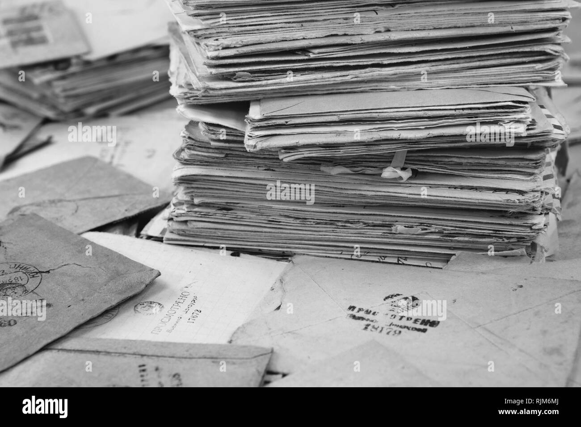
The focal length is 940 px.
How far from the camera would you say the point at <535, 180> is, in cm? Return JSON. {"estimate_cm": 39.2}
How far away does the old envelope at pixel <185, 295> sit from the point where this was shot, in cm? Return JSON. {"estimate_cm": 39.7}
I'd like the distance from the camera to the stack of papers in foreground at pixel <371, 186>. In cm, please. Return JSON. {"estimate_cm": 39.9}
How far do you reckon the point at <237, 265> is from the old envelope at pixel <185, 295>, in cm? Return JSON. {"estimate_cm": 3.1}
